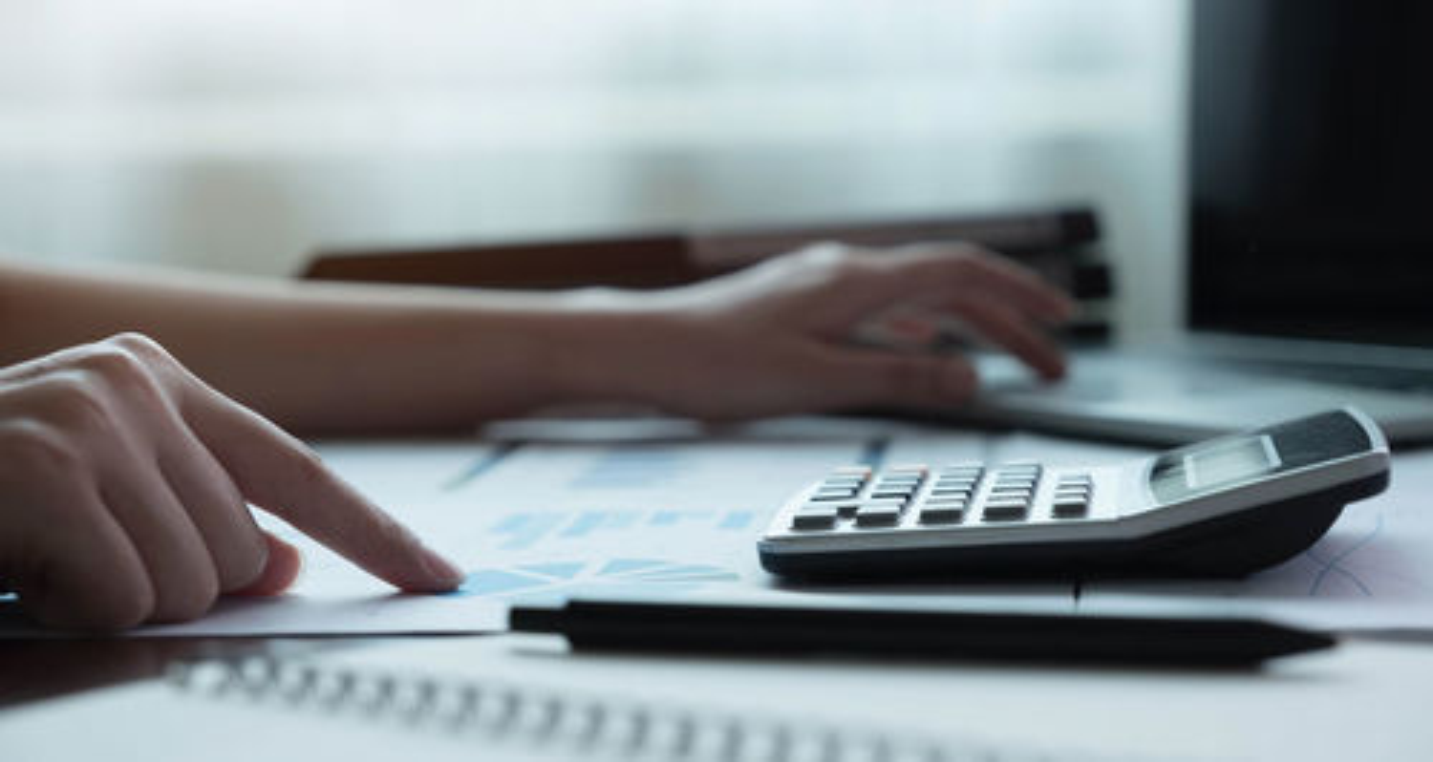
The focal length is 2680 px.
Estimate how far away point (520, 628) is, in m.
0.477
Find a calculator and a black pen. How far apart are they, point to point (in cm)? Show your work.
Calculator: at (1090, 511), depth ≈ 52.2 cm
Black pen: at (912, 634), depth ≈ 46.0 cm
Gap in the image plane ≈ 4.3 cm
Depth gap = 52.2 - 46.0 = 6.2 cm
Total distance = √(gap in the image plane² + depth gap²) = √(4.3² + 6.2²) = 7.5 cm
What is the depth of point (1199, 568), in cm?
51.4
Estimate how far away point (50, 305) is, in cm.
73.4
